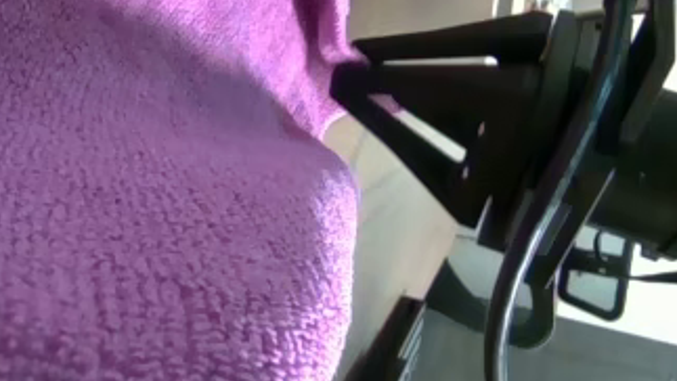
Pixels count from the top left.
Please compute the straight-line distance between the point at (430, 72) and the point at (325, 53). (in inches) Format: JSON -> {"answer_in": 1.9}
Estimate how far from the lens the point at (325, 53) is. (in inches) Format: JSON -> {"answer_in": 10.8}
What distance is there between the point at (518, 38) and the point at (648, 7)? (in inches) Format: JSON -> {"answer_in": 2.1}
